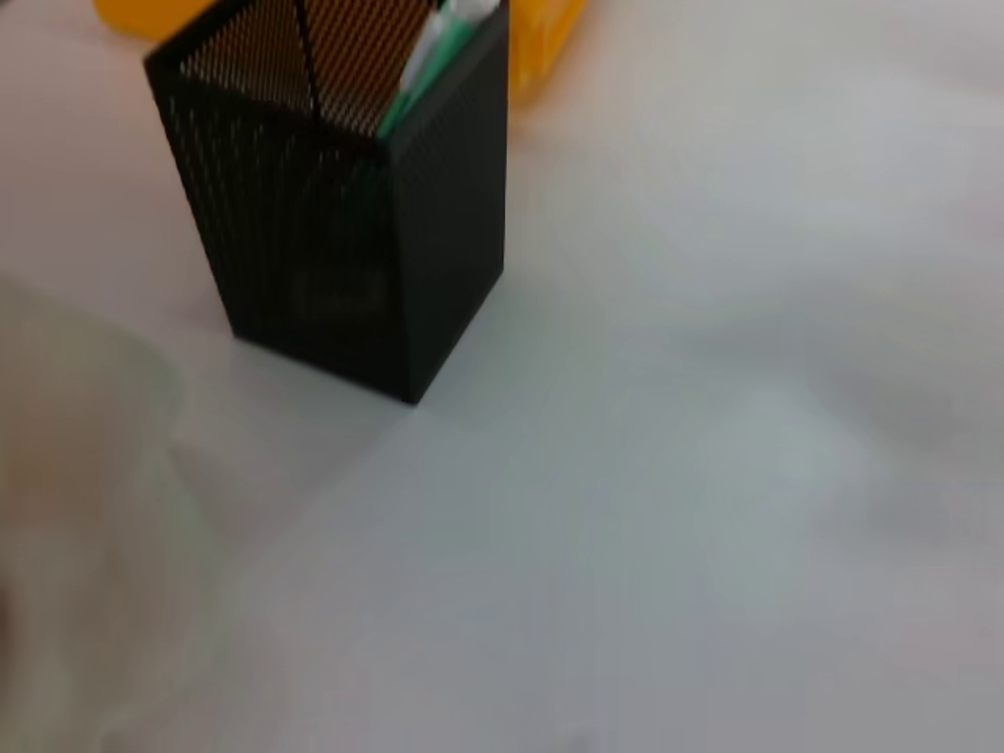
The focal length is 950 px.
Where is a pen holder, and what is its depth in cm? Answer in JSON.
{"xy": [353, 243], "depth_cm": 25.7}
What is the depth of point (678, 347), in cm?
32.4
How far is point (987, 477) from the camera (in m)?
0.29
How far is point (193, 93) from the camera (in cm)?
24.0
